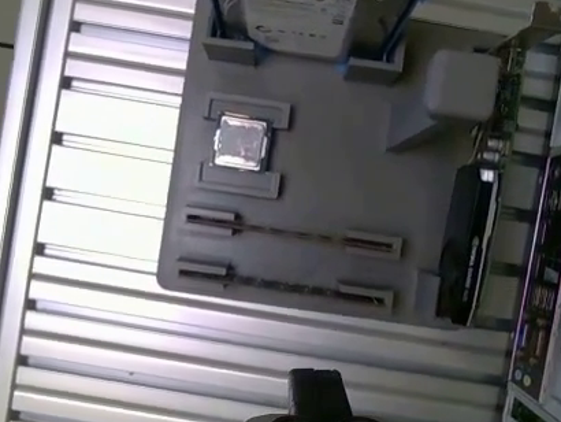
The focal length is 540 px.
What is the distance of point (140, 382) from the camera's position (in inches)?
14.83

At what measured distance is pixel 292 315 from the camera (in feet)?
1.237

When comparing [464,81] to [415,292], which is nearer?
[464,81]

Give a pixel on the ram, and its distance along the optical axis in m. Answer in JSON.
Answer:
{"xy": [292, 234], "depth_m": 0.368}

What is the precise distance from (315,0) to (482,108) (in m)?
0.104

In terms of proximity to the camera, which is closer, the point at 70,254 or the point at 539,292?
the point at 539,292

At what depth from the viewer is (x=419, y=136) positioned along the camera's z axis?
29.9cm

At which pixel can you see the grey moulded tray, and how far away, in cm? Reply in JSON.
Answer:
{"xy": [387, 200], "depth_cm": 37.0}

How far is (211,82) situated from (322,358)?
0.205 metres

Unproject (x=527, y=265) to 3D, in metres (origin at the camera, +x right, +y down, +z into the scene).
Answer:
(0.174, 0.038, 0.380)

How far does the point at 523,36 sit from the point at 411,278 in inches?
6.71

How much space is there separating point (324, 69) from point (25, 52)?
208 mm

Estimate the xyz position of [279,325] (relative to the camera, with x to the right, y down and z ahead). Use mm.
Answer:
(-1, 80, 376)

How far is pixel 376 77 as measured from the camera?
355 millimetres

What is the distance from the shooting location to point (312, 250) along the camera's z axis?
1.212 ft

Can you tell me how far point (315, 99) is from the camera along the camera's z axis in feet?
1.214

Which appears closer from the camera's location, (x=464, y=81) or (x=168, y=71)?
(x=464, y=81)

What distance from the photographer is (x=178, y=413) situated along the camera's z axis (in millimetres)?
377

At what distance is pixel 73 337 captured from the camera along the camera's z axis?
376mm
